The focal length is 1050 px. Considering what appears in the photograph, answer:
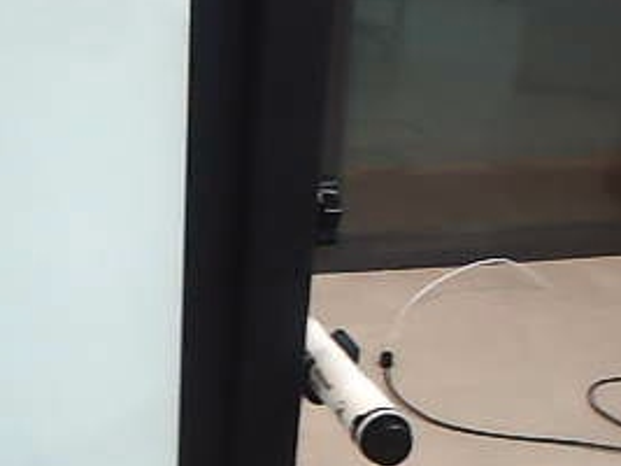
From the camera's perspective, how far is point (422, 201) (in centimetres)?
258.3

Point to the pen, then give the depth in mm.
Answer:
[350,397], 300 mm

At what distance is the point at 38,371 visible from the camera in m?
0.307

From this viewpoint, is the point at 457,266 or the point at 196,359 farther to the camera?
the point at 457,266

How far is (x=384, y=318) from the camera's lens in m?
2.393

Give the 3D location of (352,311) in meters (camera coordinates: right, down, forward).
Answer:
(0.096, 0.178, 2.415)

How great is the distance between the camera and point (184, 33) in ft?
0.948

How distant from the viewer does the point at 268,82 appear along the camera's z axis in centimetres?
28.6

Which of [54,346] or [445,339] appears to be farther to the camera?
[445,339]

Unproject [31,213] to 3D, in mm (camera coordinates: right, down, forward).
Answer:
(-77, -5, 292)

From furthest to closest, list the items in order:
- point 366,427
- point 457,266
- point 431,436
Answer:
point 457,266 → point 431,436 → point 366,427

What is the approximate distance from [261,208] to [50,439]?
0.097 metres

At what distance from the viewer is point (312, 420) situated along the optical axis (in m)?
1.963

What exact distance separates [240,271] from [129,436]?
6.6 centimetres

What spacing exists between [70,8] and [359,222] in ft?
7.460

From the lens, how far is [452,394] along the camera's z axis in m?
2.095

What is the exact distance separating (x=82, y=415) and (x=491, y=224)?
2419 millimetres

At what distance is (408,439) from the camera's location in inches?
11.25
